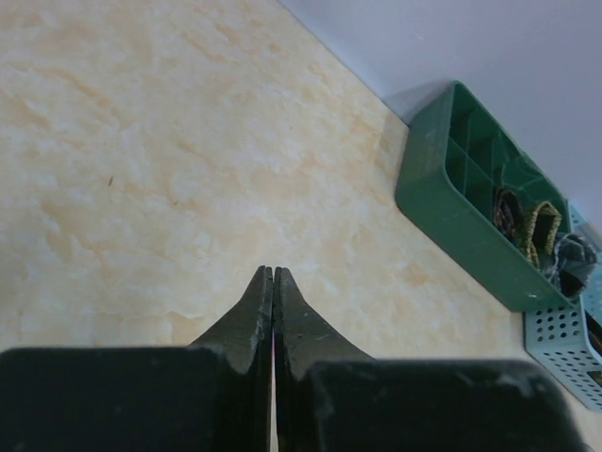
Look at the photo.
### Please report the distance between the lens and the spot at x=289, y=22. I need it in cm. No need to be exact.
~56cm

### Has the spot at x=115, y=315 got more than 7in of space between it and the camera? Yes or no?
yes

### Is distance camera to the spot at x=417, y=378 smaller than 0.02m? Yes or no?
no

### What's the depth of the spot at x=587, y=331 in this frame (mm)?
~611mm

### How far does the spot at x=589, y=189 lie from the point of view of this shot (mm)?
~706mm

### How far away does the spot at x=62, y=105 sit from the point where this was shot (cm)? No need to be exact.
~31cm

